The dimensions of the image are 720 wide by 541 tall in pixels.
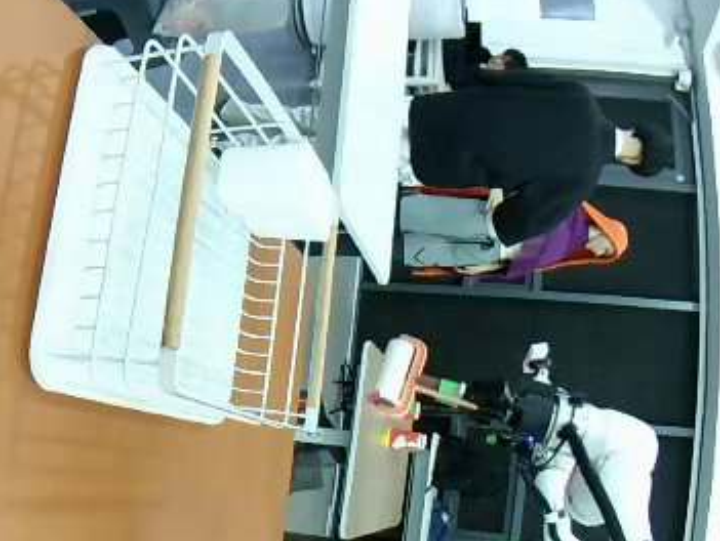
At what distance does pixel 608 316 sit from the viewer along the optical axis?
442.7cm

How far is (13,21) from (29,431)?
0.32 m

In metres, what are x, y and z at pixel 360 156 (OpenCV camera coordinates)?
(0.003, -0.267, 1.733)

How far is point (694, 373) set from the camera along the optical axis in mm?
4195

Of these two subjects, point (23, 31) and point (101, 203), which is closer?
point (23, 31)

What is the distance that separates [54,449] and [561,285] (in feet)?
13.93

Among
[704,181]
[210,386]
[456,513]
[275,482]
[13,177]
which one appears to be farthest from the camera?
[704,181]

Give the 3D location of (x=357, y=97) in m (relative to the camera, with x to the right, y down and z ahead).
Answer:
(0.001, -0.404, 1.708)

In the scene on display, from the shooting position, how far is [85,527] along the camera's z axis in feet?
2.02

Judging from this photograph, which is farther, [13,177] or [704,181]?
[704,181]

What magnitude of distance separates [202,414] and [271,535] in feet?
1.38

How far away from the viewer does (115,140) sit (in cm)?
65.5

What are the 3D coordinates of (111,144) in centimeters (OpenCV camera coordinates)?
(-22.3, -11.9, 65.0)

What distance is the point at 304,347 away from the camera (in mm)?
1350

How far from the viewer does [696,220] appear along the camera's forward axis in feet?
14.54

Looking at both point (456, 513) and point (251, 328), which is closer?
point (251, 328)

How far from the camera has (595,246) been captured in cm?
343.7

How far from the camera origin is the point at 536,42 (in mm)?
4704

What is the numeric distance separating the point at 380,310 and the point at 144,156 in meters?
4.09

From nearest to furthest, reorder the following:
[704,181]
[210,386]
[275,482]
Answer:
1. [210,386]
2. [275,482]
3. [704,181]

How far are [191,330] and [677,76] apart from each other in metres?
4.70

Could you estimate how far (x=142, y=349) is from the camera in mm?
718

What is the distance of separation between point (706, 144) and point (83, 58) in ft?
15.07
